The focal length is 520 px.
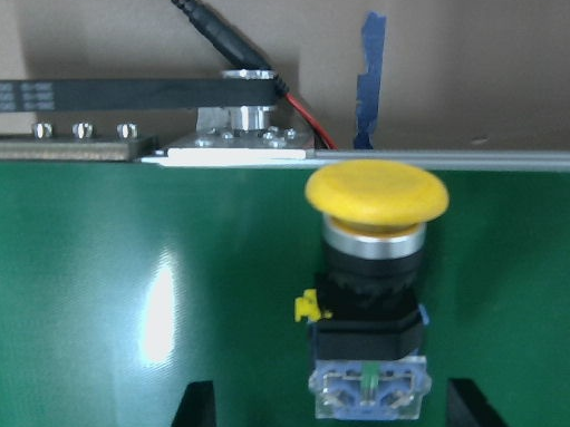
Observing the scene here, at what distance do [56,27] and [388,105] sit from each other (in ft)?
0.49

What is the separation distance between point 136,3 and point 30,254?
0.12m

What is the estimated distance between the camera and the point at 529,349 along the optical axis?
0.18 m

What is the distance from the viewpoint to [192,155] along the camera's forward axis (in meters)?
0.17

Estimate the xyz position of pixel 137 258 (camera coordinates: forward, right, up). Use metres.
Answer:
(0.174, -0.049, -0.015)

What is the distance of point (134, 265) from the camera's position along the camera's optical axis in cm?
17.5

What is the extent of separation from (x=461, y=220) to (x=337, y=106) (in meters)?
0.09

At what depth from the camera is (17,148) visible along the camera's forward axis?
0.17m

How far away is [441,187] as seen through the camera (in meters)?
0.15

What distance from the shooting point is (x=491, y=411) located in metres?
0.13

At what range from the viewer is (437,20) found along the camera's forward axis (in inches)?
8.53

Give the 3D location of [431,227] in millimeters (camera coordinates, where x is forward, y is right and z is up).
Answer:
(167, 47, -5)

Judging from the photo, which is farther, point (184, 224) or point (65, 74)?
point (65, 74)

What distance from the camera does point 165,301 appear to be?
0.18m

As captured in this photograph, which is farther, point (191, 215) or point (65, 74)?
point (65, 74)

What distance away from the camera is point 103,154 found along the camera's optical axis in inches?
6.48

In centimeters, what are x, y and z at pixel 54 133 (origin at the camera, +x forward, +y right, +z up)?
(17.6, -7.8, 2.7)

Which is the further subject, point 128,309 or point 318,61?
point 318,61

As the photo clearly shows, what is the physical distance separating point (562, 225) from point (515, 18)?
100mm

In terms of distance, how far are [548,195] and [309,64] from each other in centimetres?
11.2

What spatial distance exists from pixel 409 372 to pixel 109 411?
0.11 meters
